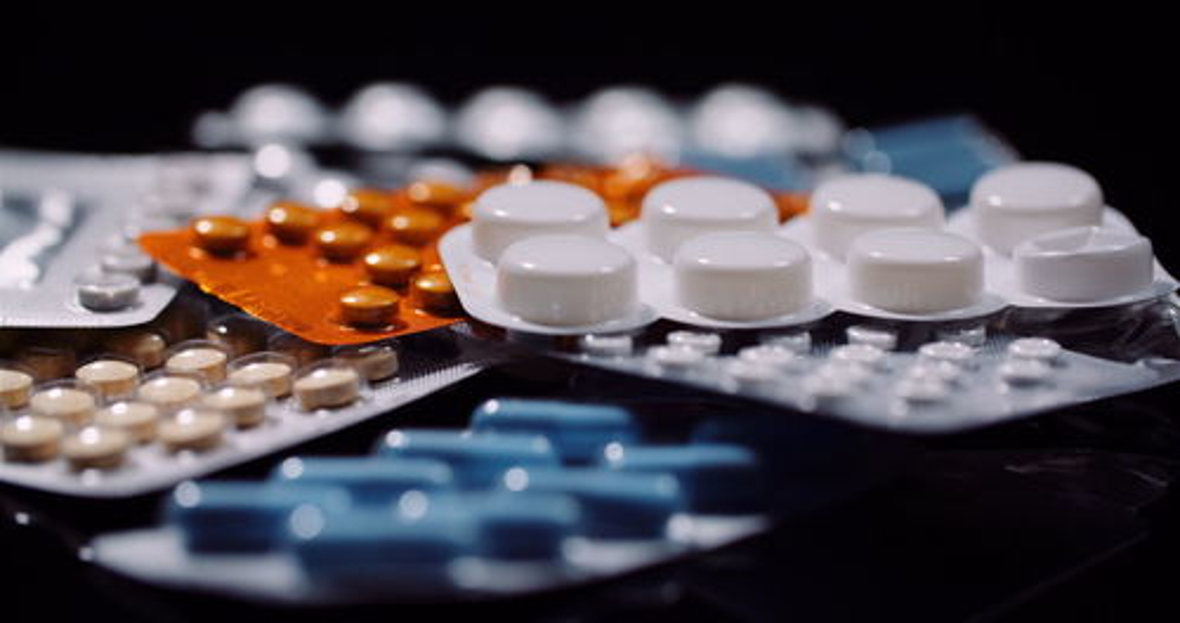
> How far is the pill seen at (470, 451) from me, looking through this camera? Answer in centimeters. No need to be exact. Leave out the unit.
23
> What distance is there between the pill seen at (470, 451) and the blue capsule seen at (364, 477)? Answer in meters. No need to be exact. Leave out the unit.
0.01
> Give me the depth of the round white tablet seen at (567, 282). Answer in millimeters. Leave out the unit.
246
